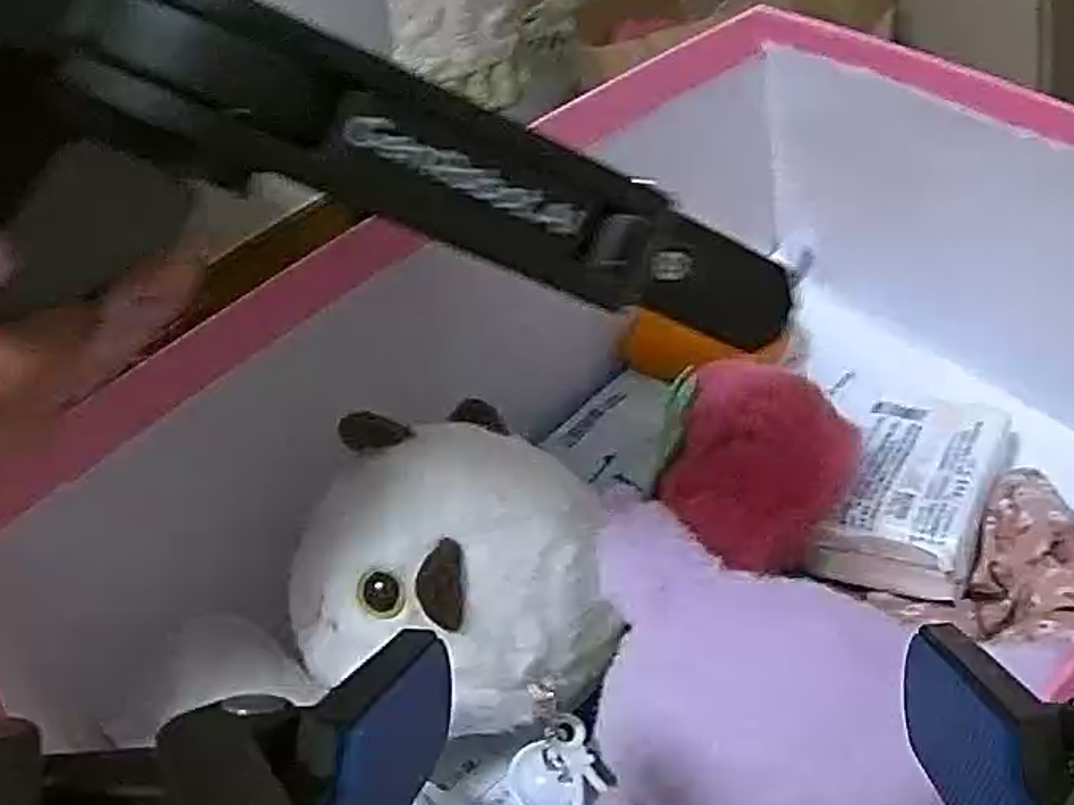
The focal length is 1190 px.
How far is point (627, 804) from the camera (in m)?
0.24
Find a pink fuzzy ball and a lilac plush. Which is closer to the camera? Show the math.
Pink fuzzy ball: pixel (765, 459), depth ≈ 27.1 cm
Lilac plush: pixel (747, 731), depth ≈ 22.9 cm
Comparison: 22.9 < 27.1
Closer to the camera: lilac plush
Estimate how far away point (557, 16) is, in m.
1.22
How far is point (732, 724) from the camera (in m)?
0.23
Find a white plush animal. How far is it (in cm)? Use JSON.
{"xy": [456, 531], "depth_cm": 25.4}
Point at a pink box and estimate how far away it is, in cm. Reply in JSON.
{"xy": [1020, 251], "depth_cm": 33.1}
